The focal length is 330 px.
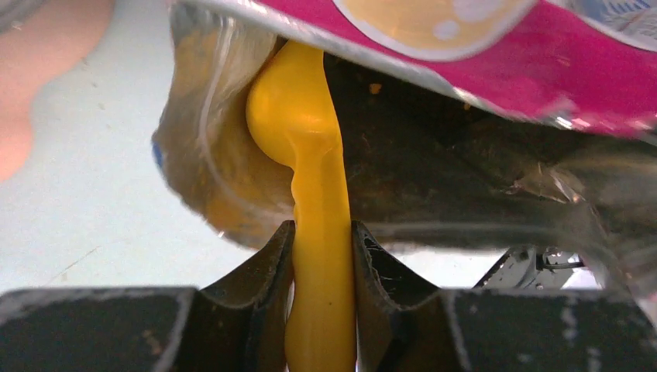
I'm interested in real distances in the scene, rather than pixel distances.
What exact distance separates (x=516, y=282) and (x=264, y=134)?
43.3 cm

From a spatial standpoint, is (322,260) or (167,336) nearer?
(167,336)

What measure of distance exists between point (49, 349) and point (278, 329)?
53 mm

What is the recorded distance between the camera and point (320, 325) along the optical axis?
10.0cm

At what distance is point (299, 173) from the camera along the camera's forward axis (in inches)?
5.38

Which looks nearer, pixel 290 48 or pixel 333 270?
pixel 333 270

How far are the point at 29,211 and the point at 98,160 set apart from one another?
0.056 m

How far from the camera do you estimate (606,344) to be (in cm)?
3.1

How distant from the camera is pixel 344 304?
10.5 cm

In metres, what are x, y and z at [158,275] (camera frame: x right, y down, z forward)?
(-0.140, 0.072, 0.269)

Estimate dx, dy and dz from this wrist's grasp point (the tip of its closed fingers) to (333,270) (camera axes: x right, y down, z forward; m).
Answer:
(0.003, 0.010, -0.038)

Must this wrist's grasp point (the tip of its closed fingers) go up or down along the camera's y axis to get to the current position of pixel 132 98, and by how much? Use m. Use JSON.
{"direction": "up", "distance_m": 0.084}

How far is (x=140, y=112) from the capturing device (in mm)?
249

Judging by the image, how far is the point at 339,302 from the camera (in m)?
0.105

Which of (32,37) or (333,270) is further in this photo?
(32,37)

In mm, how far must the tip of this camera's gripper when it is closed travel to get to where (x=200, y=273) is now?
180

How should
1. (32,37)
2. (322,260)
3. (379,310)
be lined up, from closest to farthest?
(379,310), (322,260), (32,37)

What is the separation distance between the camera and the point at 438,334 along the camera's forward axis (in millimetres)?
39

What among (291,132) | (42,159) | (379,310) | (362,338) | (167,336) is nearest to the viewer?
(167,336)

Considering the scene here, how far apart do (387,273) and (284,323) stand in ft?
0.107

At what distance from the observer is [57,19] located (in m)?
0.196

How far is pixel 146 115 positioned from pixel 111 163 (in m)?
0.043

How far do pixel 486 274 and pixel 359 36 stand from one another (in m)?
0.417

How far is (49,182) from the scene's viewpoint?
23.2 centimetres

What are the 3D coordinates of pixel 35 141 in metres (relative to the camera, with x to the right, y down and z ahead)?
(-0.203, -0.031, 0.226)

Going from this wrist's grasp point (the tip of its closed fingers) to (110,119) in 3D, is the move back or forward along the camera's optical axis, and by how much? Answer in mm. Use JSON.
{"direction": "forward", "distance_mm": 93}

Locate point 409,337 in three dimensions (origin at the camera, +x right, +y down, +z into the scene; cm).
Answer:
(1.2, 2.2, 4.9)
